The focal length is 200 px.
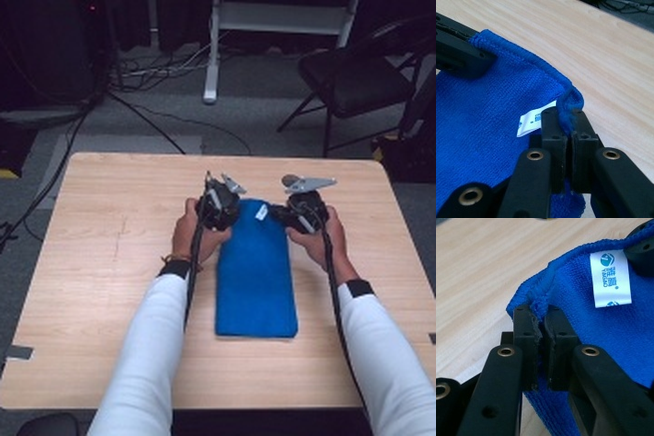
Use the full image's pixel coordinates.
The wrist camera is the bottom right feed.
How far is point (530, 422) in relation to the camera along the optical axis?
13.7 centimetres

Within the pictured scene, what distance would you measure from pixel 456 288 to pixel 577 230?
150 millimetres

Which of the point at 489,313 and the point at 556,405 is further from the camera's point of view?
the point at 489,313

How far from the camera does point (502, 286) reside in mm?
195

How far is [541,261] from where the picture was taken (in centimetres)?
21.1

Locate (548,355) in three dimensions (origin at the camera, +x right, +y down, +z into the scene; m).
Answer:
(0.001, 0.012, 0.082)

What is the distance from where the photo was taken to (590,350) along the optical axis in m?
0.075

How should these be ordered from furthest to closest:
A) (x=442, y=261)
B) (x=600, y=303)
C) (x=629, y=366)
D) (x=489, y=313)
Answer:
(x=442, y=261) → (x=489, y=313) → (x=629, y=366) → (x=600, y=303)

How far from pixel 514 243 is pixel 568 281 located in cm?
13.9

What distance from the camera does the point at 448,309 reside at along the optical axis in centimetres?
18.3

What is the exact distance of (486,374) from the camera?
61 mm

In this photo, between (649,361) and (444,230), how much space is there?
10.48 inches

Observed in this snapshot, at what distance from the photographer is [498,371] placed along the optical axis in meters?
0.063

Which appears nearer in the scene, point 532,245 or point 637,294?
point 637,294

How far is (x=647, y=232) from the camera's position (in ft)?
0.336

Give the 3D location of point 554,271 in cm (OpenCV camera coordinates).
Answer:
(0.5, -3.0, 11.0)

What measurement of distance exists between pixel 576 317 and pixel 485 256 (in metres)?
0.150
